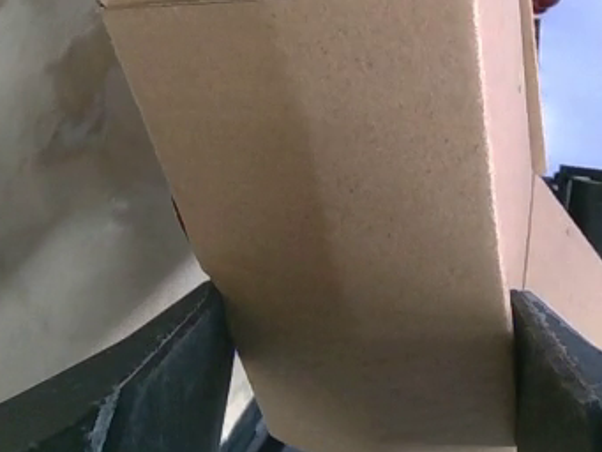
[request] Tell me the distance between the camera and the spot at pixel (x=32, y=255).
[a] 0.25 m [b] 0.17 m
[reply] b
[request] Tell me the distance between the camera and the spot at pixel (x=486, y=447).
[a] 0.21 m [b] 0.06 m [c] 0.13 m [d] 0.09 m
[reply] c
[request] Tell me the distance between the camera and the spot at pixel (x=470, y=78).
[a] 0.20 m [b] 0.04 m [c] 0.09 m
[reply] c
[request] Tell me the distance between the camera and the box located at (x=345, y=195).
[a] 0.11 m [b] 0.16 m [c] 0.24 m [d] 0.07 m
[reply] a
